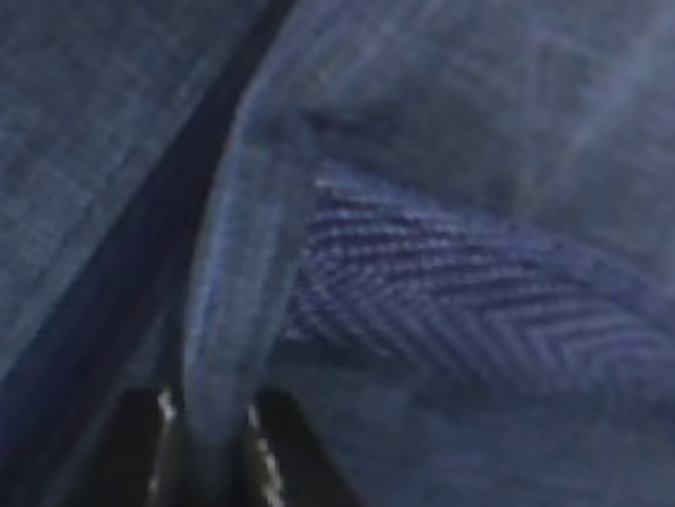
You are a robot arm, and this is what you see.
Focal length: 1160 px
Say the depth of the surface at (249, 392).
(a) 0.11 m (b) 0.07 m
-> a
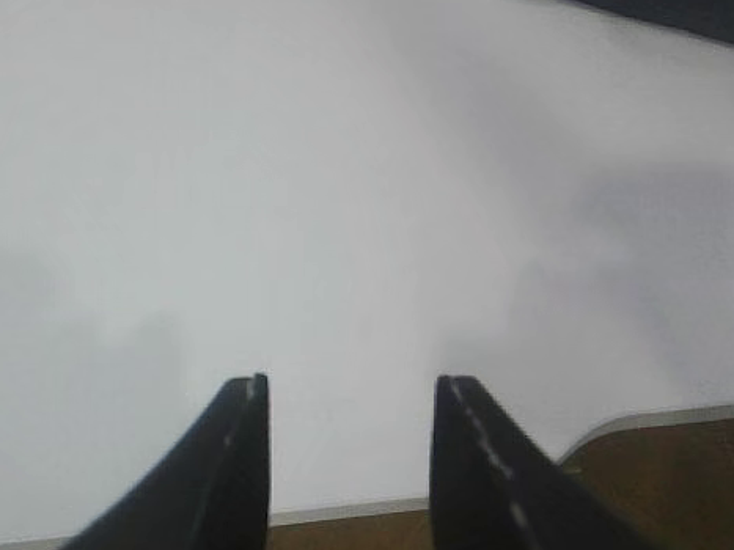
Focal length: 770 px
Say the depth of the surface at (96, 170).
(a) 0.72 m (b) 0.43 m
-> b
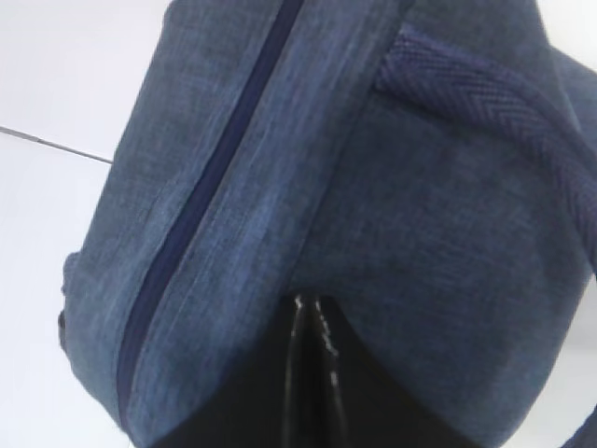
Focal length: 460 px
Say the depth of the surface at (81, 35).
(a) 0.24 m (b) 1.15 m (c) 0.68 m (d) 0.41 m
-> d
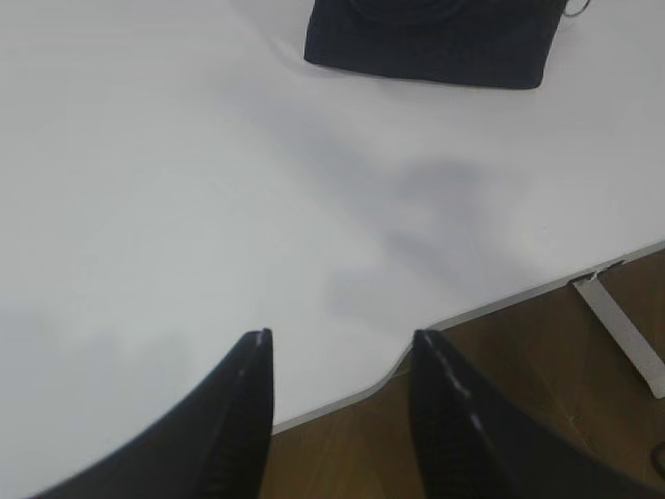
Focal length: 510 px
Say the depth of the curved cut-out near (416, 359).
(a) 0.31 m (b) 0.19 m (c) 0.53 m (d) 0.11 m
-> d
